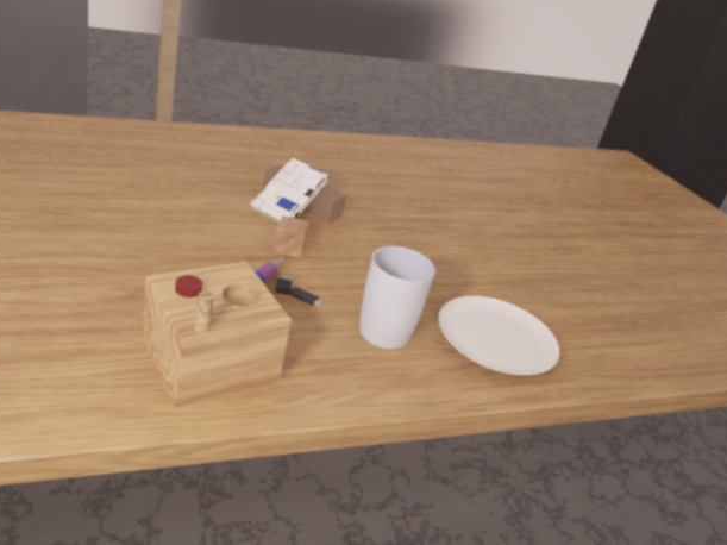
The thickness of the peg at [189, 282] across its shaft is 25 millimeters.
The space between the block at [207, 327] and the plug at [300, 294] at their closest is 80 millimeters.
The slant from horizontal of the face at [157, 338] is 90°.
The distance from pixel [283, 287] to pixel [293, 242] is 87 millimeters.
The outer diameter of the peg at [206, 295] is 13 millimeters.
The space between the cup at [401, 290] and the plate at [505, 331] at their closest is 35 millimeters.
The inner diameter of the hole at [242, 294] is 38 millimeters.
